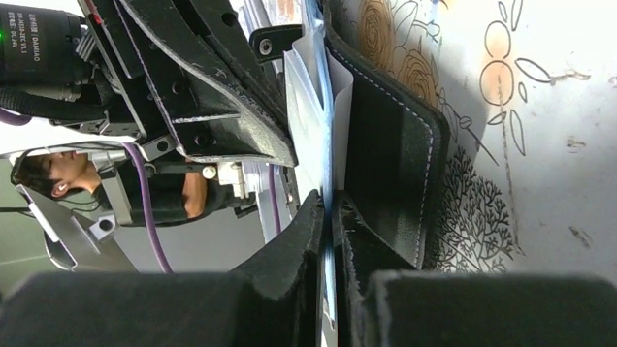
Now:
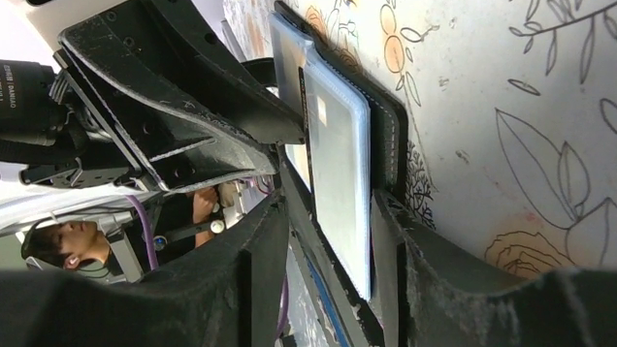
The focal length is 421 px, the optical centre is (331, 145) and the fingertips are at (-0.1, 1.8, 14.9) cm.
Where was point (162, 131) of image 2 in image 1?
[190, 94]
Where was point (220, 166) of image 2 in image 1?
[240, 144]
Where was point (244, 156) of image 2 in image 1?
[266, 141]
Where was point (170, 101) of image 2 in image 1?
[202, 65]
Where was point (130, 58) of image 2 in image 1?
[172, 11]
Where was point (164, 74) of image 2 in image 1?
[201, 35]
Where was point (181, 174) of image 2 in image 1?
[201, 143]
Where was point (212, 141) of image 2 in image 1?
[237, 117]
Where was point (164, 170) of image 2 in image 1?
[185, 134]
